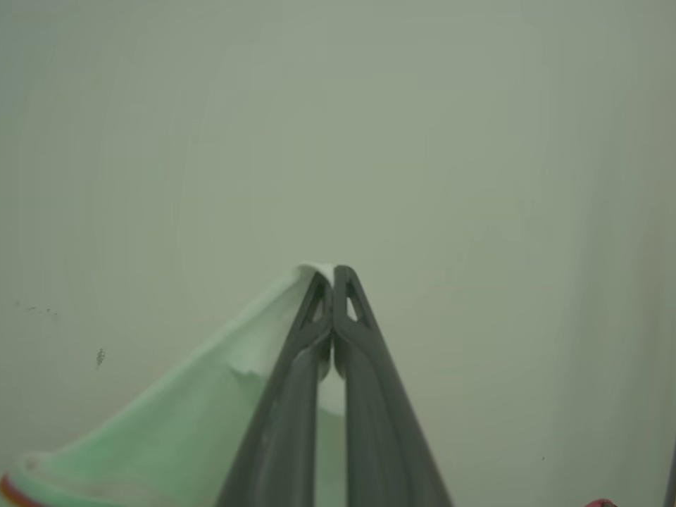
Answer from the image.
Operator: What is the distance between the camera and the surface at column 87, row 395? Say it as you would aloud.
Robot: Seven inches
Operator: Camera-to-surface at column 10, row 139 range? Say it as you would aloud.
Robot: Seven inches
Operator: Is it more than 4 inches from the camera to the surface at column 12, row 158?
Robot: Yes
